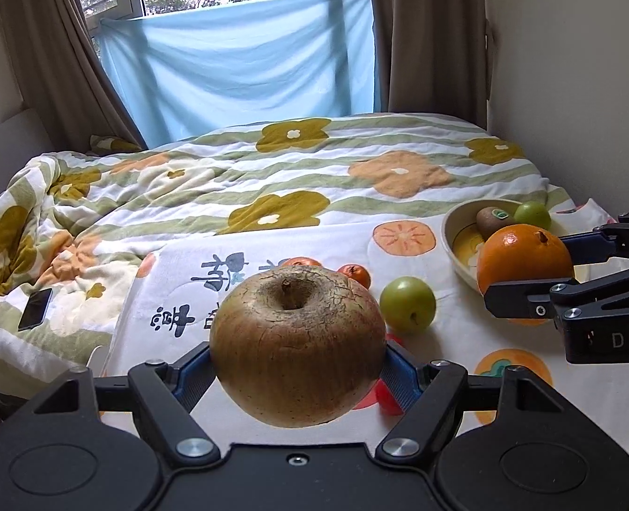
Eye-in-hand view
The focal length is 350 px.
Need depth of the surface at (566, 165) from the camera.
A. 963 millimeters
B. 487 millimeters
A.
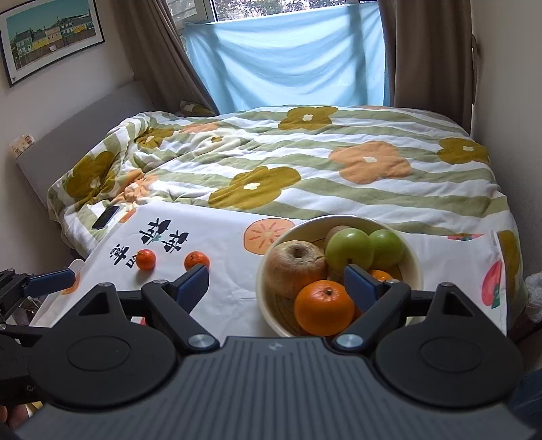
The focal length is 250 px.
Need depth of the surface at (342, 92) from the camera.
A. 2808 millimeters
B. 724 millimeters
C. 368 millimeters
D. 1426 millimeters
D.
